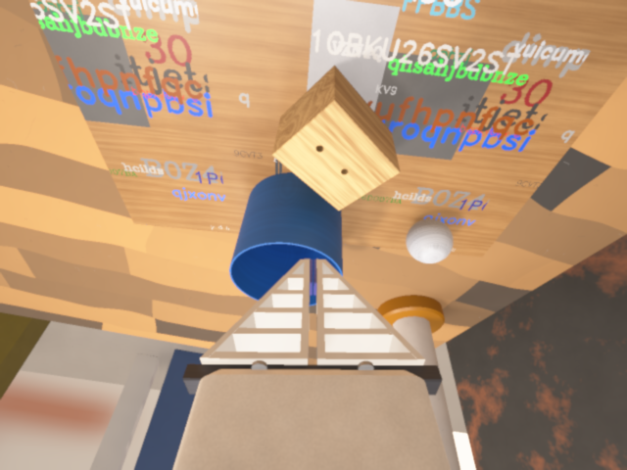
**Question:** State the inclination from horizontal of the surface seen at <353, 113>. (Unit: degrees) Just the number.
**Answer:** 89

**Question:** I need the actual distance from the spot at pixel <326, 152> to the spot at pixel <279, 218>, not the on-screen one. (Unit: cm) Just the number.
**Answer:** 7

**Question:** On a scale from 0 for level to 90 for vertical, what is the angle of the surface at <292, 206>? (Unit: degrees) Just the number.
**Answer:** 90

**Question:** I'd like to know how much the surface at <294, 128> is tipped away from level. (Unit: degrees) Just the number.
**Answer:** 89

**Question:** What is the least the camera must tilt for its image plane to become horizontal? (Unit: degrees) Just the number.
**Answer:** 48

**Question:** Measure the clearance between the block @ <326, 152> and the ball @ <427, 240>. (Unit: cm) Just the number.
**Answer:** 9

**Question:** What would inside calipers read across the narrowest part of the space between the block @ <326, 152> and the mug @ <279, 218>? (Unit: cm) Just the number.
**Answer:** 2

